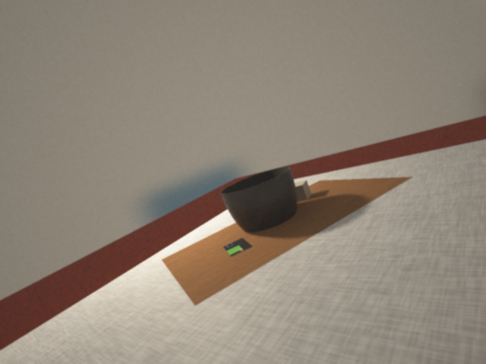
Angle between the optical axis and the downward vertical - 82 deg
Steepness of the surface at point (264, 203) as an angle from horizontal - 84 deg
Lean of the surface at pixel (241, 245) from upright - 90 deg
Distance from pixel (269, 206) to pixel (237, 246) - 12.3 cm
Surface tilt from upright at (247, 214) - 9 deg
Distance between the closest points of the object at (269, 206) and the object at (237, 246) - 3.0 cm
